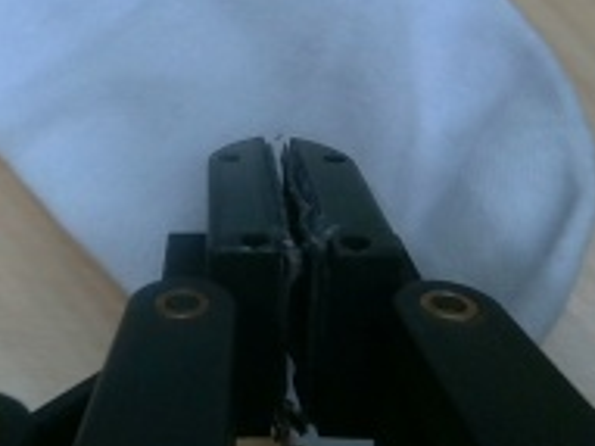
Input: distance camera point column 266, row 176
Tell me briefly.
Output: It's 0.092 meters away.
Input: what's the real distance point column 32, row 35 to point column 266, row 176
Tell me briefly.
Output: 0.041 meters
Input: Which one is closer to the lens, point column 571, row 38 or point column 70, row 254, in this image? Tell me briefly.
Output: Looks like point column 70, row 254.
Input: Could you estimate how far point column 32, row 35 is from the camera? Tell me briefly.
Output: Point column 32, row 35 sits about 0.095 meters away.
